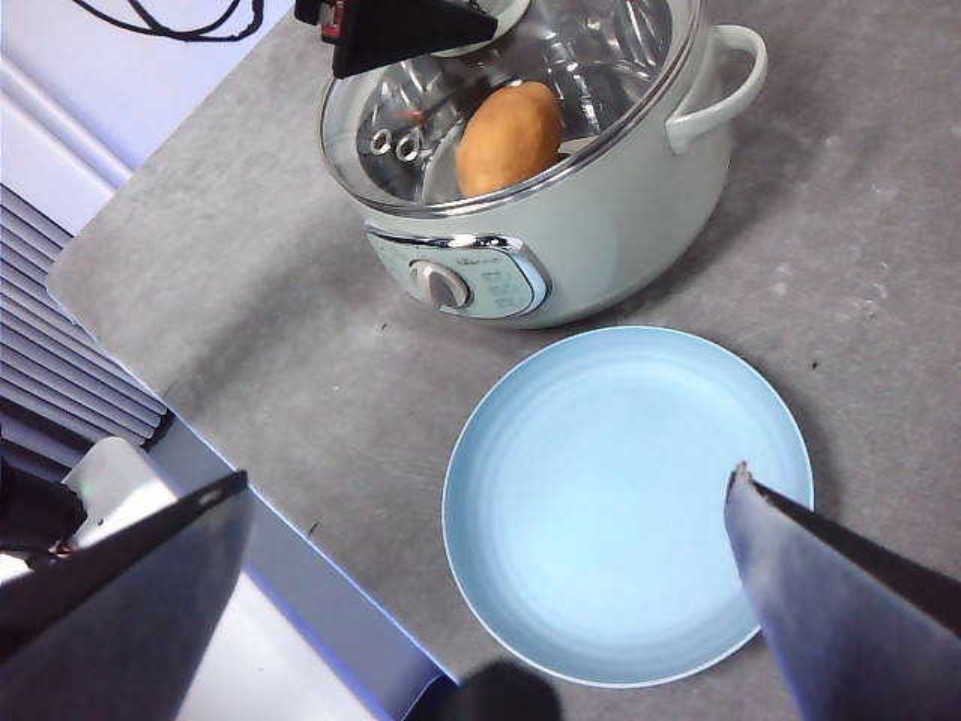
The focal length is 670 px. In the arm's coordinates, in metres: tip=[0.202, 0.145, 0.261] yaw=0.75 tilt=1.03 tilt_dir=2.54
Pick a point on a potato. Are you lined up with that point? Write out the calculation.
Potato: pixel (509, 138)
Going straight down, the gripper lands at: (662, 699)
Error right in the image ≈ -0.039 m
Error up in the image ≈ 0.301 m
Image right, in the arm's axes = (cos(yaw), sin(yaw)) = (cos(0.75), sin(0.75)) = (0.732, 0.682)
Image up, in the arm's axes = (-sin(yaw), cos(yaw)) = (-0.682, 0.732)
Move = error right · image right + error up · image up = -0.039 · (0.732, 0.682) + 0.301 · (-0.682, 0.732) = (-0.234, 0.194) m
Goal = tip + move = (0.202, 0.145) + (-0.234, 0.194) = (-0.032, 0.339) m
Length of the move = √((-0.234)² + 0.194²) = 0.304 m
Lined up (within 0.02 m)? 0.304 ≥ 0.02, so no
